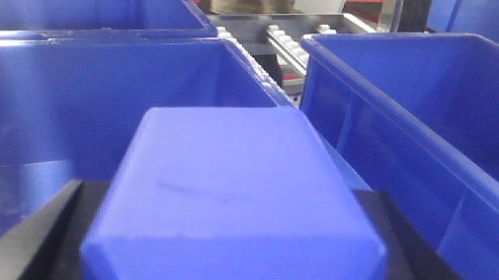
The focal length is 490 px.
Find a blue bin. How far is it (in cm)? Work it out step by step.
Pixel: (209, 261)
Edges: (86, 240), (378, 240)
Size in the image = 378 - 86 = 292 px
True size ≈ 4.3 cm
Distance = focal length × true size / size in the image = 490 × 4.3 / 292 = 7.2 cm
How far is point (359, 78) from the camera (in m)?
0.607
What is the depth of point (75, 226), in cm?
10.3
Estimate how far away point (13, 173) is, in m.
0.625
